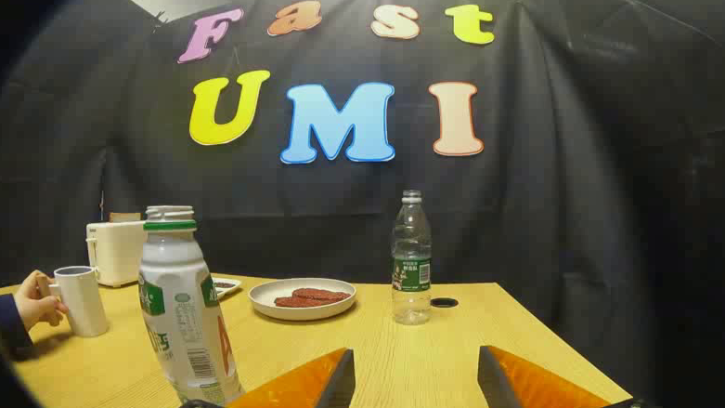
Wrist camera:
Can you see the plate? Return a boolean. Answer: true
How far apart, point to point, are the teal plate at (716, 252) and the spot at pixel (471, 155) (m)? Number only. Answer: can't see any teal plate
Does the camera see the spot at pixel (435, 251) from a shorter distance than the spot at pixel (368, 357)? Return a boolean. Answer: false
Which object, the spot at pixel (357, 32) or the spot at pixel (572, 200), has more distance to the camera? Answer: spot at pixel (357, 32)
